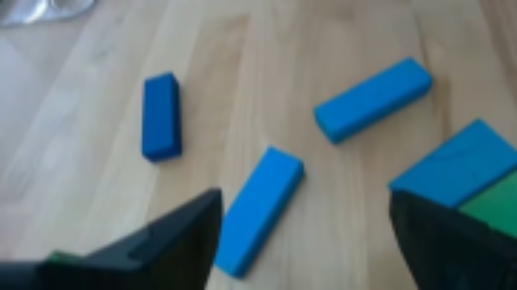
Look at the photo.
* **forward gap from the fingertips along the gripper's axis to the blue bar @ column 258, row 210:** 50 mm
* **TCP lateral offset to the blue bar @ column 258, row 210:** 21 mm to the left
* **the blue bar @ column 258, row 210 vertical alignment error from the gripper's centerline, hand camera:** 31 mm down
